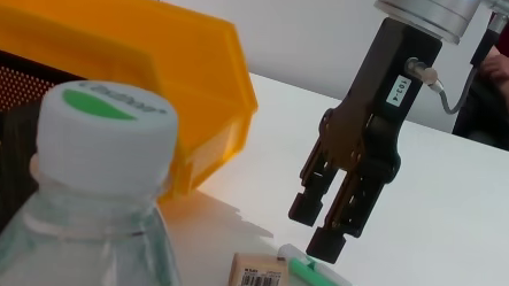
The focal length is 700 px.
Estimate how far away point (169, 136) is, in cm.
16.7
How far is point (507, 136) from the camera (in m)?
1.96
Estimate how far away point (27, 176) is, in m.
0.36
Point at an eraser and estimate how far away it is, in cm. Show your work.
Pixel: (256, 276)
Endpoints: (229, 272), (288, 277)
Apparent size = √((288 − 229)² + (277 − 272)²) = 59 px
Actual size ≈ 3.6 cm
Distance from the camera = focal length × actual size ÷ apparent size = 700 × 3.6 ÷ 59 = 42.7 cm
